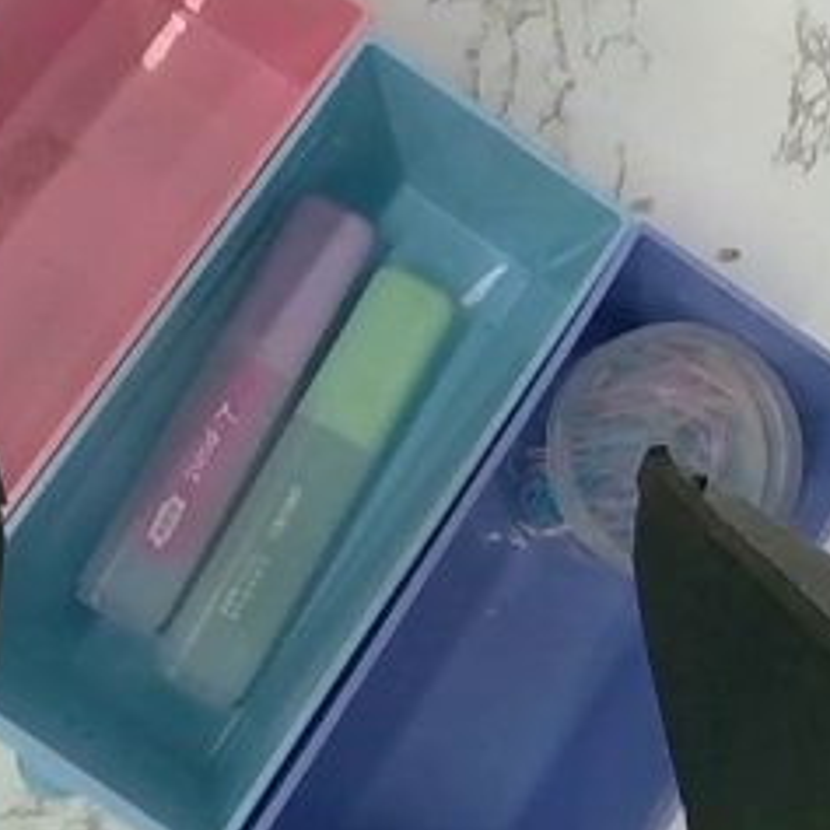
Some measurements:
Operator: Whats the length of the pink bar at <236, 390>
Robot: 4.6 inches
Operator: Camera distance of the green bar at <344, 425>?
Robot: 13.5 inches
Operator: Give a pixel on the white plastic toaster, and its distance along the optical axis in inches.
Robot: white plastic toaster not found
